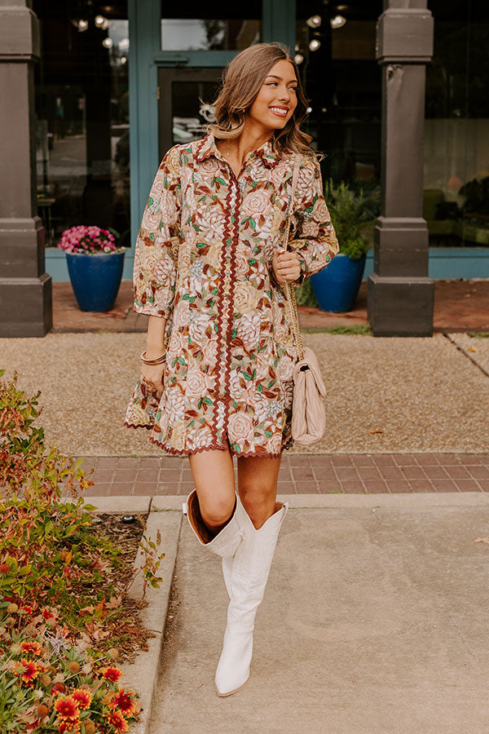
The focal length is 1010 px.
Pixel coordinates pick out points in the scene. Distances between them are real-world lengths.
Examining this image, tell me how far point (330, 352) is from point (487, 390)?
58.4 inches

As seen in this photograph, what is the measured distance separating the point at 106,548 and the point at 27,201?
5.30m

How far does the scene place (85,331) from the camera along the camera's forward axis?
8.96 metres

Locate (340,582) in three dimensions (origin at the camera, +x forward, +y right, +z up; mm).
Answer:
(4023, 381, -857)

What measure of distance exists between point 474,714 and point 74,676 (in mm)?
1224

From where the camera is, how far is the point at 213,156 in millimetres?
3123

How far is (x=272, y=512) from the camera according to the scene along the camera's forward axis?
10.6 ft

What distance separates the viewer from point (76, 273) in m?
9.67

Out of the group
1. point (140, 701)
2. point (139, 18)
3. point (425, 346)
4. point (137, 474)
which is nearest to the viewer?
point (140, 701)

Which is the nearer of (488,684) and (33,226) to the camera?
(488,684)

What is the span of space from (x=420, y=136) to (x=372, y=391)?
9.12 feet

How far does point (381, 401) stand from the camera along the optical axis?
676cm

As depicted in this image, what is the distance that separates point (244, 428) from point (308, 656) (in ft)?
3.07

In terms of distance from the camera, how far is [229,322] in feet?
10.1

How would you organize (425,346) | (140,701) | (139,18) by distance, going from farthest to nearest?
1. (139,18)
2. (425,346)
3. (140,701)

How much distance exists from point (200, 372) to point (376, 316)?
580cm

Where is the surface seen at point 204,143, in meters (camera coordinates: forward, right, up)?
(3.16, -0.13, 0.70)

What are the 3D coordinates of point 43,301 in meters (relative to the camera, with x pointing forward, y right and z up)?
(8.65, -1.72, 0.56)

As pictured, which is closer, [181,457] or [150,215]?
[150,215]

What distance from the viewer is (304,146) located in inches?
128

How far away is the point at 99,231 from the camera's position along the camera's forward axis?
9.77m

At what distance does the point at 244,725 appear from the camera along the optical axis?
3.05 m

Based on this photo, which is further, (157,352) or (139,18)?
(139,18)
